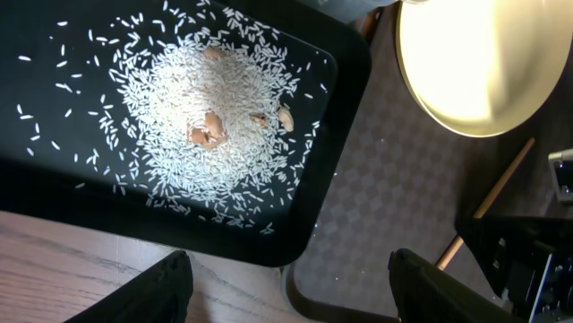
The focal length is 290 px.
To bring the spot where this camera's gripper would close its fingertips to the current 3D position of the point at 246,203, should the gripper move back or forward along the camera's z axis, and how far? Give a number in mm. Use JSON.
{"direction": "forward", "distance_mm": 156}

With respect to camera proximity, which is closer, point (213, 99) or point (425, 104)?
point (213, 99)

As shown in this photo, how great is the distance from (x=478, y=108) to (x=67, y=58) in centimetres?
35.4

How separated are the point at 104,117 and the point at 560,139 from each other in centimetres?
45.3

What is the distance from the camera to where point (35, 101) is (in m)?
0.20

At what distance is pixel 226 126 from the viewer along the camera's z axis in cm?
23.4

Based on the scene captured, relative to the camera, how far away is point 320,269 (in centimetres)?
27.9

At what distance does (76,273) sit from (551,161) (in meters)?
0.38

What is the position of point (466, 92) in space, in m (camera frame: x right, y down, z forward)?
(0.171, -0.067, 0.279)

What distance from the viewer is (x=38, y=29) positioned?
196mm

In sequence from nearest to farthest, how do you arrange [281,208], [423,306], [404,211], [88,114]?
[423,306]
[88,114]
[281,208]
[404,211]

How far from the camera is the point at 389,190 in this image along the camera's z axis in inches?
11.07

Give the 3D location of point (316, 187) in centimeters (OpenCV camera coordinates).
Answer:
(2.3, 2.2, 24.5)

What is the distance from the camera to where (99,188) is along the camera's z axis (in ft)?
0.73

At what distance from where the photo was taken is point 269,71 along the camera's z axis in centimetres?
23.6

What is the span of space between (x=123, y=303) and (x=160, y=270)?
0.02 meters

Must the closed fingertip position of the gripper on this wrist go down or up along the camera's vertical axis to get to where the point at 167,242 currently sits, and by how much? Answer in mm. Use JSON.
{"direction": "down", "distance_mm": 23}

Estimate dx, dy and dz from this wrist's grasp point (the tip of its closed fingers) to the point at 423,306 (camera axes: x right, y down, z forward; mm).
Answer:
(35, 3, -22)

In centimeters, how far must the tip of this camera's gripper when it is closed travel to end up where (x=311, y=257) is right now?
18.9

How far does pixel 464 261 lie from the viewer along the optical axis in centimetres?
31.9

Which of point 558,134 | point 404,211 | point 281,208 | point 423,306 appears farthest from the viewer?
point 558,134

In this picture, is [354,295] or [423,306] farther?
[354,295]

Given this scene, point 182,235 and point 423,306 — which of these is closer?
point 423,306

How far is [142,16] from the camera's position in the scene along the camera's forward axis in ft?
0.68

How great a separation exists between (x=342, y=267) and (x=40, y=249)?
25.5cm

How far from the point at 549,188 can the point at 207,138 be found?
0.38m

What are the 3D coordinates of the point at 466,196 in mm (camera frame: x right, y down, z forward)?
(186, 36, 304)
